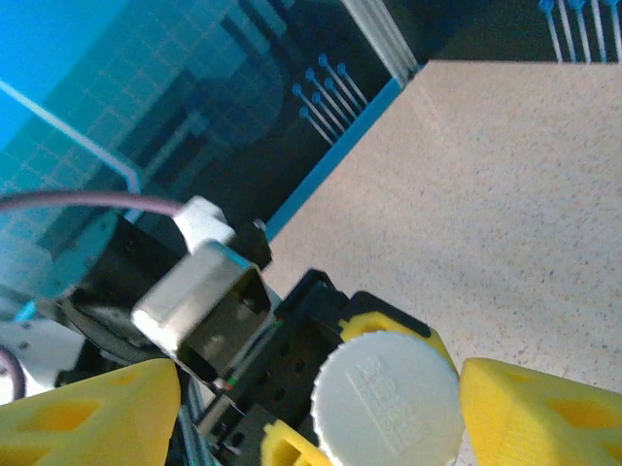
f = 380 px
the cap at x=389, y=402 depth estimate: 10.2 centimeters
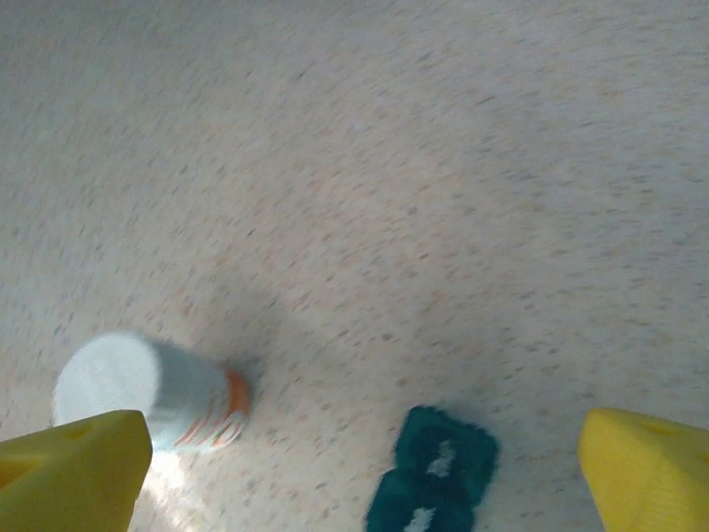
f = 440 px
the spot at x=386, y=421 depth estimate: 21.0 centimeters
